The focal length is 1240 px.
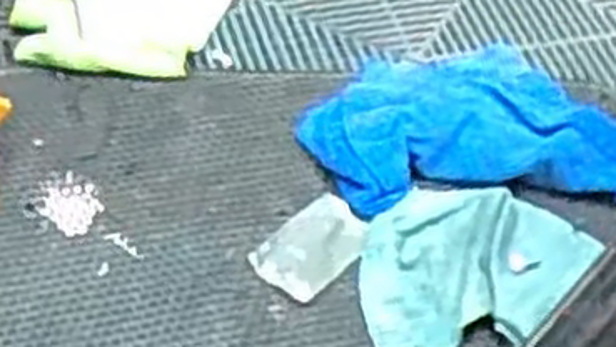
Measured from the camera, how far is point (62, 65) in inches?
45.69

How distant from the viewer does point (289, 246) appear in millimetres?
1064

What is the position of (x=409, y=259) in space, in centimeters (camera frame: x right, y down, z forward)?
(8.4, 7.1, 104.3)

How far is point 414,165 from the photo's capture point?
109.7cm

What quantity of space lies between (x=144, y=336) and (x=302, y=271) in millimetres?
146

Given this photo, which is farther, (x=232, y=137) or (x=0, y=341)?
(x=232, y=137)

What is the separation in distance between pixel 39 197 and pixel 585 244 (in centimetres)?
46.9

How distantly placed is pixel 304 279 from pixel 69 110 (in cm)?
27.0

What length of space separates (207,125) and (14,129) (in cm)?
17.6

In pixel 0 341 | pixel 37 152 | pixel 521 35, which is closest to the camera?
pixel 0 341

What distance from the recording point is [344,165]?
1.095 meters

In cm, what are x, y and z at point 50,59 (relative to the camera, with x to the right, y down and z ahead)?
(-24.5, -10.9, 116.6)

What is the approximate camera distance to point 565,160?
3.693ft

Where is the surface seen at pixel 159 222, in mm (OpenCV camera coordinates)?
(-128, 42, 1061)

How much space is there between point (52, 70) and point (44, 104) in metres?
0.046

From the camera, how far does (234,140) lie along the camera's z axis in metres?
1.131

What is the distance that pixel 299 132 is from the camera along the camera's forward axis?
1.120m

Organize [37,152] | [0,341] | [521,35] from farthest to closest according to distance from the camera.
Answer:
[521,35]
[37,152]
[0,341]

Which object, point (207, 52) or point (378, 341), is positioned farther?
point (207, 52)

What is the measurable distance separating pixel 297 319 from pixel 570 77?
40.1cm

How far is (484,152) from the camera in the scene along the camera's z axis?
44.03 inches

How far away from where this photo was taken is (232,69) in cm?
118.3
